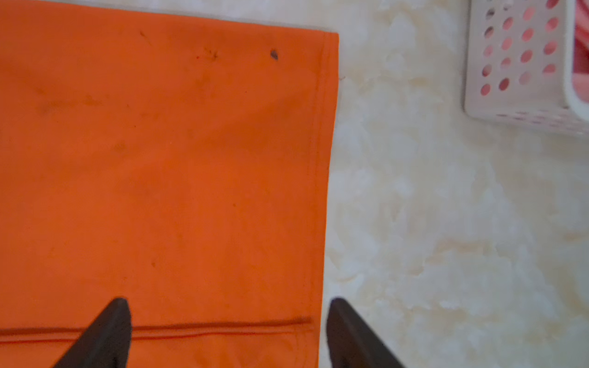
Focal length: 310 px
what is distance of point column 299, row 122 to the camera 24.1 centimetres
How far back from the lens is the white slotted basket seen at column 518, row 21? 24.8 centimetres
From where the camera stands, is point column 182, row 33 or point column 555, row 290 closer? point column 182, row 33
